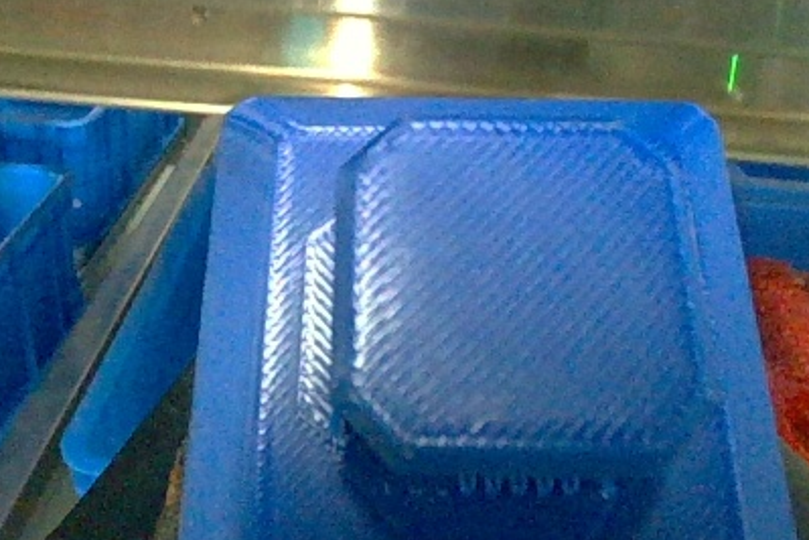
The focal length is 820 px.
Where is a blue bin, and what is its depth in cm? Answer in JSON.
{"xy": [483, 417], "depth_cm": 5.8}
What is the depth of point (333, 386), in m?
0.060
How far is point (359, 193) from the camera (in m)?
0.064
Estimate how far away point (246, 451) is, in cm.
6.0
